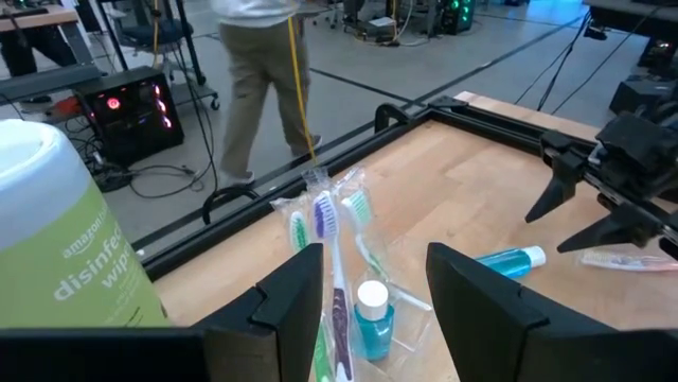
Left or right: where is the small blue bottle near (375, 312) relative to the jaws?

Pretty sure it's right.

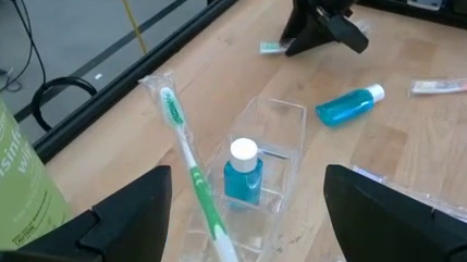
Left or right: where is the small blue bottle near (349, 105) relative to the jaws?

Pretty sure it's right.

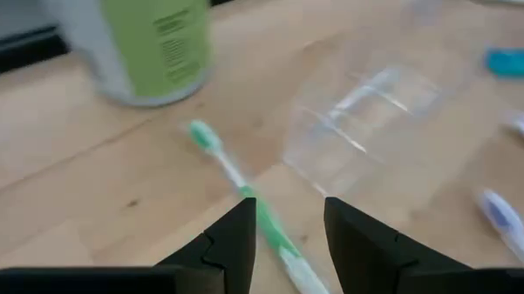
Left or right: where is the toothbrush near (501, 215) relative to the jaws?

Pretty sure it's right.

